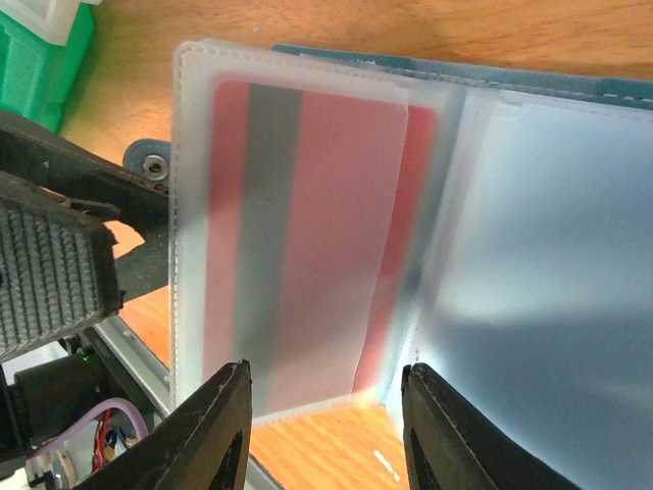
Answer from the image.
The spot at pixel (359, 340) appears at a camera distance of 12 centimeters.
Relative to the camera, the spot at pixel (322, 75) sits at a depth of 8 centimeters.
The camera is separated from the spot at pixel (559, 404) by 9 centimeters.
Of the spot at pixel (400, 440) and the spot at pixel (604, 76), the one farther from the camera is the spot at pixel (400, 440).
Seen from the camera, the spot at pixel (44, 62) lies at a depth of 24 centimeters.
